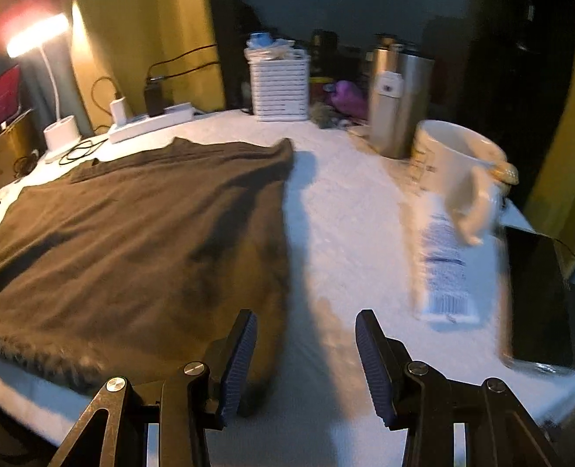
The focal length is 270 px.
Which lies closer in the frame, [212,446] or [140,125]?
[212,446]

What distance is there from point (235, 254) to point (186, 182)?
5.22 inches

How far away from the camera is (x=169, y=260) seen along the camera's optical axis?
203 millimetres

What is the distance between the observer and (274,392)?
0.460ft

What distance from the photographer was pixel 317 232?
240 mm

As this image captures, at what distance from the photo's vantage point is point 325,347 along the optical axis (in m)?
0.161

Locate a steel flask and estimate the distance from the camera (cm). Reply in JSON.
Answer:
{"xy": [397, 99], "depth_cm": 27.3}

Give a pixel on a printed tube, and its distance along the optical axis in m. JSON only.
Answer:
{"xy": [441, 273], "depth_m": 0.177}

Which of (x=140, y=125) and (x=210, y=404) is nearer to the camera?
(x=210, y=404)

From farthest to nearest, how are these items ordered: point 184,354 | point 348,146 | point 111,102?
1. point 111,102
2. point 348,146
3. point 184,354

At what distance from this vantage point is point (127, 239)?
0.229 meters

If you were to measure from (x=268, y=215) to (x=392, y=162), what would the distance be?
0.641 feet

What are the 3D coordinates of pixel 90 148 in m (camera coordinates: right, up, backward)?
(-0.432, 0.191, -0.453)

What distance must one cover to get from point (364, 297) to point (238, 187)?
15.9cm

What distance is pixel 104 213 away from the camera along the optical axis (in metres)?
0.272

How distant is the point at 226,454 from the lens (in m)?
0.112

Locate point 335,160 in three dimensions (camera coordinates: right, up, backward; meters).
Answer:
(0.061, 0.095, -0.338)

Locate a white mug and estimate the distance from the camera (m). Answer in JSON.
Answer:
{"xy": [454, 160], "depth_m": 0.204}

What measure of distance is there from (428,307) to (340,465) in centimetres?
12.2

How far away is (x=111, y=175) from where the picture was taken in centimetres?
33.1
